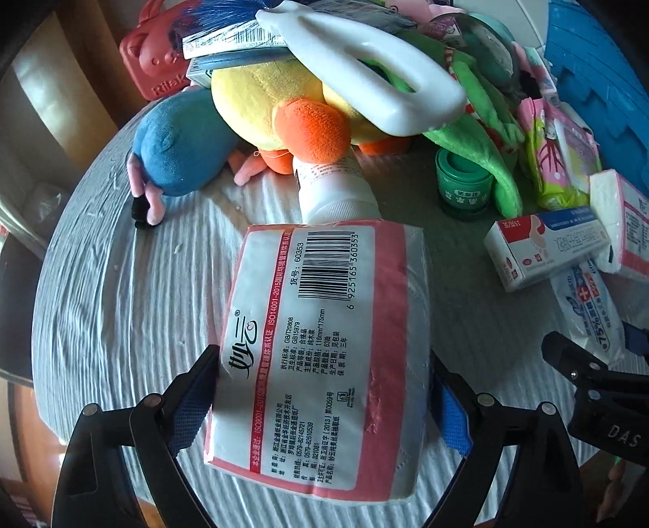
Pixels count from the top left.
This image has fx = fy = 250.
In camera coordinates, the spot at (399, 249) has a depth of 0.10 metres.
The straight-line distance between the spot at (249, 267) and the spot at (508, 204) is 0.16 metres.
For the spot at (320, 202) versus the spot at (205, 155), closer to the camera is the spot at (320, 202).
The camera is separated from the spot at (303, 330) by 0.09 metres.
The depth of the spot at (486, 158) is 0.10 metres.
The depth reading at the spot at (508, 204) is 0.12 metres.
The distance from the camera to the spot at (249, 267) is 0.10 metres.
